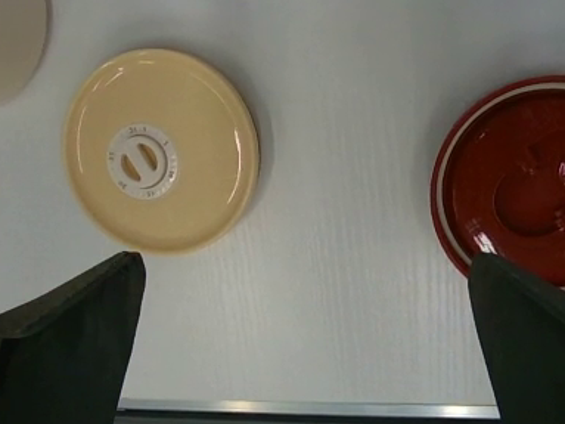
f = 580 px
**Question:** How deep is the red round lid near (556, 175) relative to the fingertips, in the gripper's pointing direction?
**Answer:** About 4.4 inches.

**Question:** left or right to line up w/ the red round lid near (556, 175)?
**Answer:** That's right.

